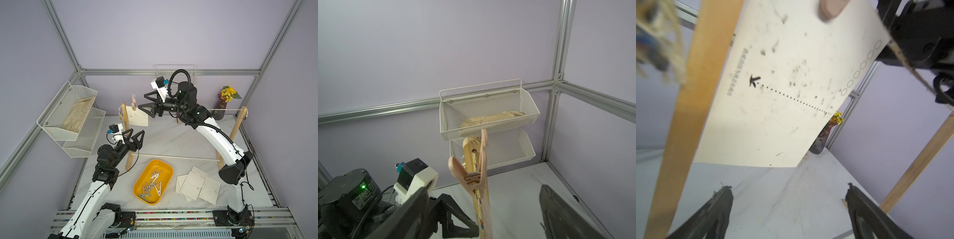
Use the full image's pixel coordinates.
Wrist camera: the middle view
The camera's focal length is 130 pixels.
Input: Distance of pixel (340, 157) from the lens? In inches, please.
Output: 22.4 in
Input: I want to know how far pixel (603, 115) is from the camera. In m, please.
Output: 0.399 m
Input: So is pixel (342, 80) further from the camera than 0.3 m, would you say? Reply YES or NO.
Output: YES
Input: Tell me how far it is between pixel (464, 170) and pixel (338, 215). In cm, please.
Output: 19.9 cm
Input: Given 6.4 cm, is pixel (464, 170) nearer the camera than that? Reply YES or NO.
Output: NO
